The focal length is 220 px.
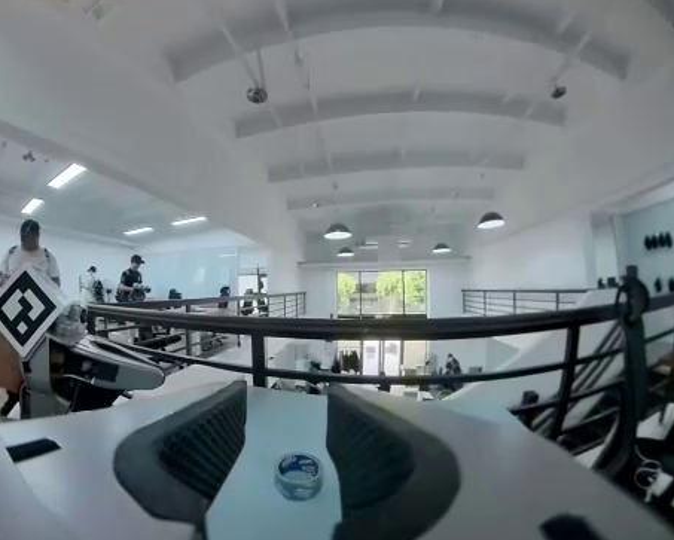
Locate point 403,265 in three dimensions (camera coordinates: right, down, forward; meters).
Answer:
(1.827, -0.125, 6.227)

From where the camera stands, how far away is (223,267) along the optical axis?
15.607 feet

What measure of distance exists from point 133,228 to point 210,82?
4.53 meters

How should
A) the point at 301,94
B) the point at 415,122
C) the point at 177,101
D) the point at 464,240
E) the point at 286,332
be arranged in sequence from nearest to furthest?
1. the point at 286,332
2. the point at 177,101
3. the point at 301,94
4. the point at 415,122
5. the point at 464,240

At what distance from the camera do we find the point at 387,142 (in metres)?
3.88

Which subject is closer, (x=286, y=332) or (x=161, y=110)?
(x=286, y=332)

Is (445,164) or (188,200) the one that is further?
(445,164)

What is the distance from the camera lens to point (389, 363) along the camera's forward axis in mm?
6753

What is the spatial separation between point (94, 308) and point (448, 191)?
659.9cm

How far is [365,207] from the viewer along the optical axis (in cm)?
615.7

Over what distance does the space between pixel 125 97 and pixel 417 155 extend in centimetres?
467.2

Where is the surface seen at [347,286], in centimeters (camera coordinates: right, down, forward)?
(29.3, 44.8, 626.5)

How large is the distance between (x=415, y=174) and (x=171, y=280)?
6252 millimetres

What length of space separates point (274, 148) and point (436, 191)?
154.76 inches

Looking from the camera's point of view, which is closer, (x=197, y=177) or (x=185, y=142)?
(x=185, y=142)

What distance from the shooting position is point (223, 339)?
349.2cm

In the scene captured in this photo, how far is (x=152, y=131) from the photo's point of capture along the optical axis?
159.8cm

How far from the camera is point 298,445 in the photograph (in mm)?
449

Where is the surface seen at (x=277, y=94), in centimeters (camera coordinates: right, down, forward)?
(-69.4, -240.7, 256.5)

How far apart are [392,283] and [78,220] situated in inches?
327.84

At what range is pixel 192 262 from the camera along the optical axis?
4699mm

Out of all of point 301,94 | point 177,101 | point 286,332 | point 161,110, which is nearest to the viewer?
point 286,332

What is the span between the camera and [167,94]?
169.6cm
